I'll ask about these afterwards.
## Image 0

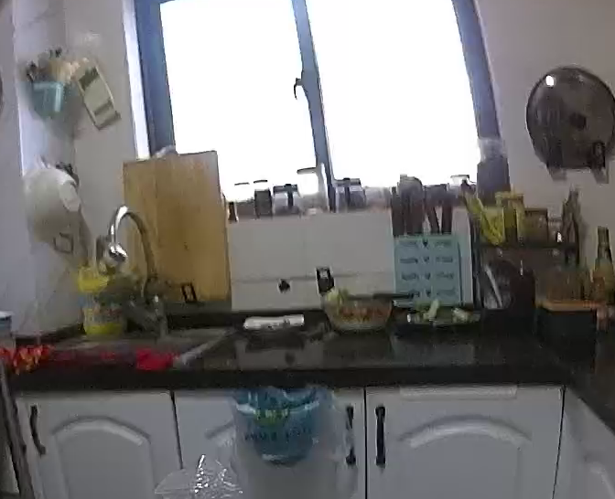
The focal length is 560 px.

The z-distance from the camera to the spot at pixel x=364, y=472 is 1.08m.
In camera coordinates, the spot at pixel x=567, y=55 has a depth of 1.53m.
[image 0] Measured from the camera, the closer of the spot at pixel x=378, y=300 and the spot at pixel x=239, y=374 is the spot at pixel x=239, y=374.
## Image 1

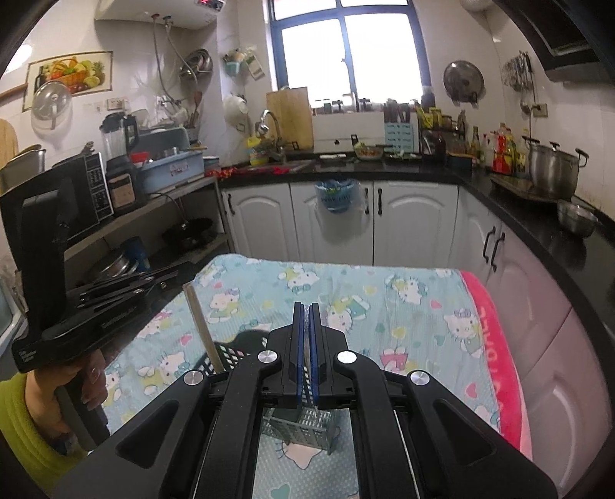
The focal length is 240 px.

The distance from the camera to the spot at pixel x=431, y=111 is 1.11m.
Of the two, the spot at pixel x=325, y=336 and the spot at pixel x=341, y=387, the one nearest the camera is the spot at pixel x=341, y=387.
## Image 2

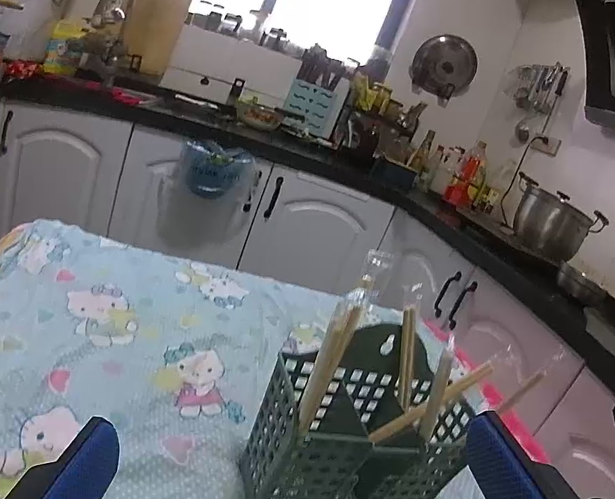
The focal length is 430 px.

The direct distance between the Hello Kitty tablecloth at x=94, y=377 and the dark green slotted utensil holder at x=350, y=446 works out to 0.25m.
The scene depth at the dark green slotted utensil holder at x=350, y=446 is 0.27m.
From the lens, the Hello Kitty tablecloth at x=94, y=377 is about 0.36m away.
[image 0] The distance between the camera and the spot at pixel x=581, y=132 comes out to 1.48m.
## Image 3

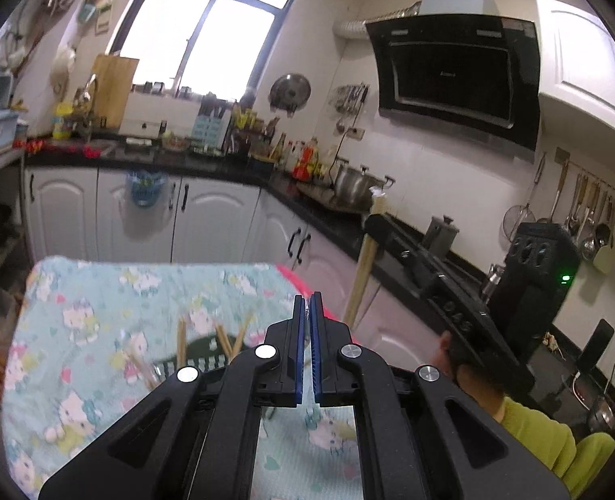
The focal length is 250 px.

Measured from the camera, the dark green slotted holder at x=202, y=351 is 0.28m away.
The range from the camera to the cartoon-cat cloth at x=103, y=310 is 0.38m.
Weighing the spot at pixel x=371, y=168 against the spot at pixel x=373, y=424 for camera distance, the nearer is the spot at pixel x=373, y=424.
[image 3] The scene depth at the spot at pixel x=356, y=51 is 1.42m.
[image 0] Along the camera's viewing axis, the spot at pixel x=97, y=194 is 1.75m out.
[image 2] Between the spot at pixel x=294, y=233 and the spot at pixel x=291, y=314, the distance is 0.67m.
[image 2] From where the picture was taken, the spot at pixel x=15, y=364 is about 0.32m away.
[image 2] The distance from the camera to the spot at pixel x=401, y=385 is 0.34m.
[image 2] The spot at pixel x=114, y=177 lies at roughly 1.10m from the camera.
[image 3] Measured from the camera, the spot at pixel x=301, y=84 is 1.47m away.
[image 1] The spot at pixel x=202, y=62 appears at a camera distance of 1.04m.
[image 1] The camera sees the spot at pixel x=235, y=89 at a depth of 1.36m.
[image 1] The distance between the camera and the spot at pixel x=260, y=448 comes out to 0.24m.
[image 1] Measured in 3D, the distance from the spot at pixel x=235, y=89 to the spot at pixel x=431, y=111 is 1.35m.
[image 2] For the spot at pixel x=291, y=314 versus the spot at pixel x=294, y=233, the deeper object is the spot at pixel x=294, y=233.
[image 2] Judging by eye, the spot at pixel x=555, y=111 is 1.47m from the camera.
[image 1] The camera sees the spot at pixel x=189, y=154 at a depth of 1.05m.
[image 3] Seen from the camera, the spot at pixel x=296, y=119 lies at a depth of 1.65m.
